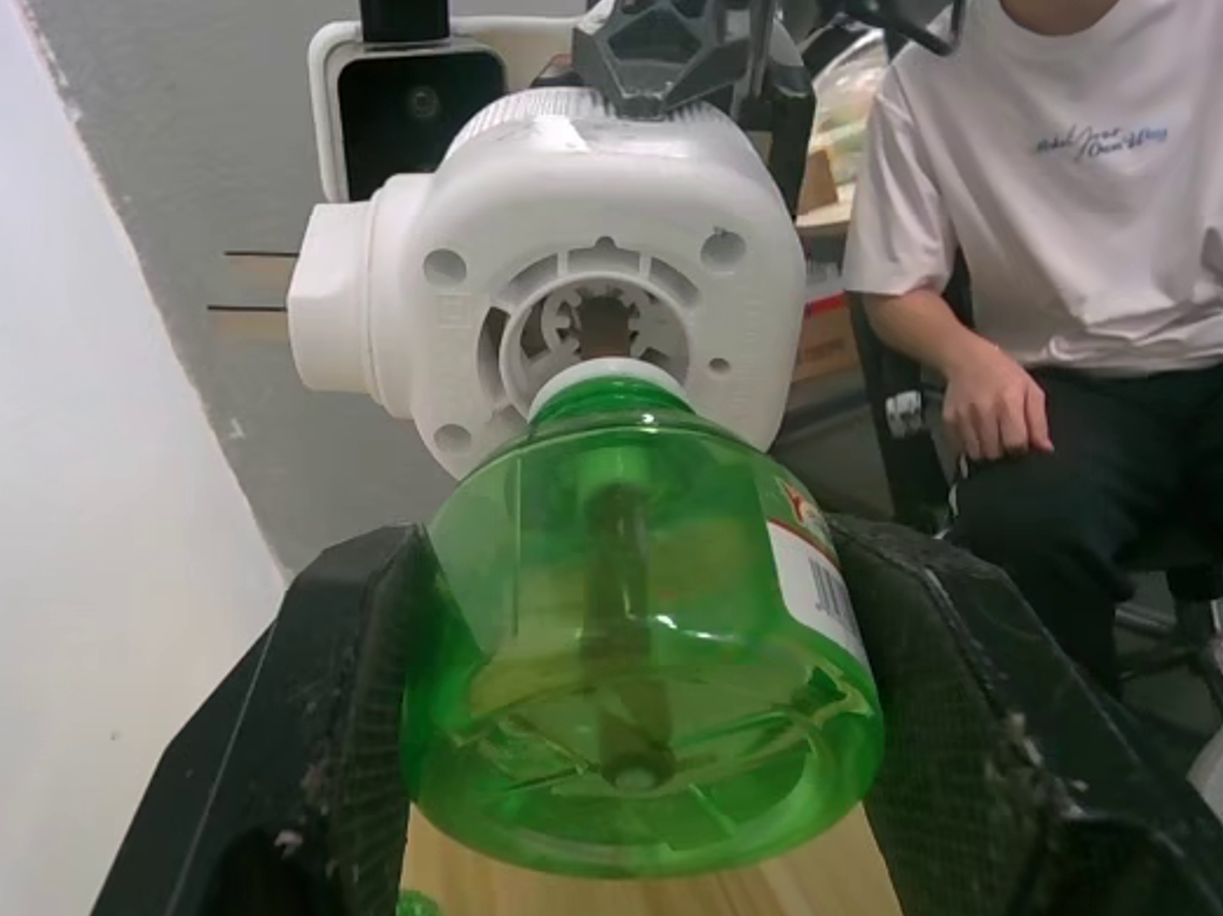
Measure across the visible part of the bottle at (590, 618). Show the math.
Physical size ≈ 3.7 cm
Endpoints: (429, 618), (851, 618)
Size in pixels = 851 − 429 = 422 px
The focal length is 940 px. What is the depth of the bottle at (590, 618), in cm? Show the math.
Distance = focal length × physical size / size in pixels = 940 × 3.7 / 422 = 8.2 cm
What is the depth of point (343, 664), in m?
0.07
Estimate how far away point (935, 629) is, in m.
0.07
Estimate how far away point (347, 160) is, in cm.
21.0
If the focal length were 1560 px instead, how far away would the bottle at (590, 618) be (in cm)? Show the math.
Distance = focal length × physical size / size in pixels = 1560 × 3.7 / 422 = 13.7 cm
